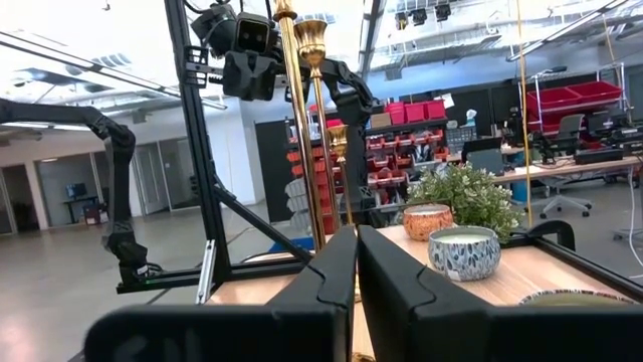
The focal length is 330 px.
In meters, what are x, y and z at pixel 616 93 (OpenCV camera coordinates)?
(3.933, -1.211, 4.346)

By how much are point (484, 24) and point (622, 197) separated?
9.295ft

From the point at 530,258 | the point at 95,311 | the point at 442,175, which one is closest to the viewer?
the point at 442,175

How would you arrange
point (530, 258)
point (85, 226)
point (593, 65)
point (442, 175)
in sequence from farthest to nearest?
point (85, 226), point (593, 65), point (530, 258), point (442, 175)

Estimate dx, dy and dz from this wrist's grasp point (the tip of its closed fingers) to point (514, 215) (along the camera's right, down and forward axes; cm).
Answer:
(29.7, 3.4, 41.3)

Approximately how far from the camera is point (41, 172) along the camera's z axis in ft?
16.86

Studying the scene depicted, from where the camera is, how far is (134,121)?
5337 mm

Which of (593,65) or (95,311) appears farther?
(593,65)

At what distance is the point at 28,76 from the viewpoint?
4.22 metres

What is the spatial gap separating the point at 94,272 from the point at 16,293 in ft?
2.39

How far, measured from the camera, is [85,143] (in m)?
5.23

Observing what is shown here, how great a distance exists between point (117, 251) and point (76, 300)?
3229mm

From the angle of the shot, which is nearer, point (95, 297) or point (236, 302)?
point (236, 302)

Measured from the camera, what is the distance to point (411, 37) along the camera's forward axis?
4.62 meters

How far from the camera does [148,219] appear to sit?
542.7 centimetres

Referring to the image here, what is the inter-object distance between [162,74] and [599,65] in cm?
652.4

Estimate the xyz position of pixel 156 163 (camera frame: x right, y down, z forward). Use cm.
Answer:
(-277.6, -32.9, 539.8)

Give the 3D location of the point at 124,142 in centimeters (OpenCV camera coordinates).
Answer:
(-49.4, -10.1, 80.3)

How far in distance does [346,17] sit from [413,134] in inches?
92.31

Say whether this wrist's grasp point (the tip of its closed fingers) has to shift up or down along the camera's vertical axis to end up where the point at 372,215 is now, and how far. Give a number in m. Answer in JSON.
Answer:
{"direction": "down", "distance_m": 0.057}

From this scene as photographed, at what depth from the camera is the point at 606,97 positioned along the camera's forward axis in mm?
4350

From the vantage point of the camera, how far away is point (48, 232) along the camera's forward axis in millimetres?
5320

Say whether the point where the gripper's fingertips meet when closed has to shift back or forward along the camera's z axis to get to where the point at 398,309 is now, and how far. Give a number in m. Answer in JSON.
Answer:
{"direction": "back", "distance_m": 0.044}

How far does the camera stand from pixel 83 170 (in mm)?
5253

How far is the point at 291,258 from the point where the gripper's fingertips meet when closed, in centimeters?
76.0

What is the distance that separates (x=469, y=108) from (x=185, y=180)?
15.306ft

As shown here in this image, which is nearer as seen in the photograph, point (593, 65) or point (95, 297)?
point (95, 297)
